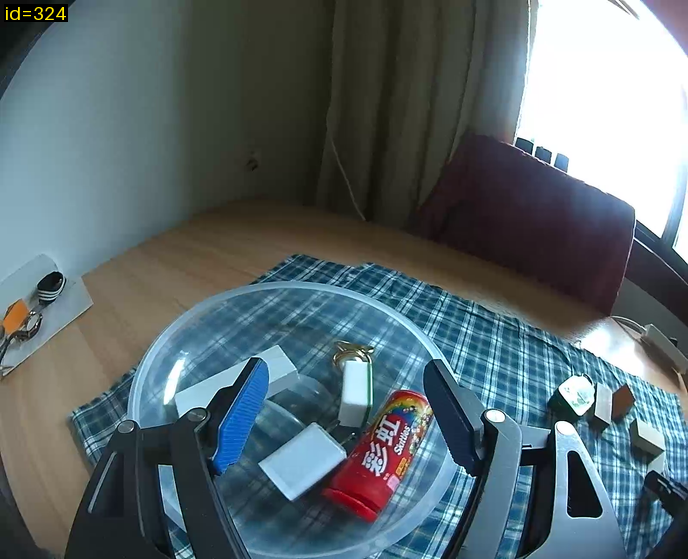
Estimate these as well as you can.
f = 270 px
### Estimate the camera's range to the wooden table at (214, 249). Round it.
Approx. 0.36 meters.

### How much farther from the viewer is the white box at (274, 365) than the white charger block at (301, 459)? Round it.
Approx. 0.05 meters.

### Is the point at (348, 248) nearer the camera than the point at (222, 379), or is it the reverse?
The point at (222, 379).

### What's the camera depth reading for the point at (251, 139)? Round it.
Approx. 0.50 meters.

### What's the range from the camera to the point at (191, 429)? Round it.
Approx. 0.06 meters.

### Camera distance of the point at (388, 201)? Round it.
Approx. 0.65 meters.

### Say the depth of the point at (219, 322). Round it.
Approx. 0.24 meters.

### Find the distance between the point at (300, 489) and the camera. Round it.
Approx. 0.11 meters.

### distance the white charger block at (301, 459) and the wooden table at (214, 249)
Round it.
Approx. 0.33 meters.

